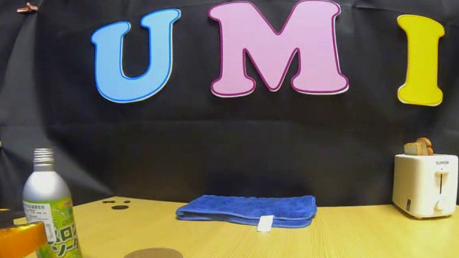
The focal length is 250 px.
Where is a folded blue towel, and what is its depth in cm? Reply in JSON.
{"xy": [247, 210], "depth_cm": 64.2}
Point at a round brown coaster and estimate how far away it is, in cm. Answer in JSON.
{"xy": [153, 257], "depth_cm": 36.3}
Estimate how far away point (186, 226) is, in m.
0.560
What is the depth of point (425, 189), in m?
0.470
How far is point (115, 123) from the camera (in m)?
0.758
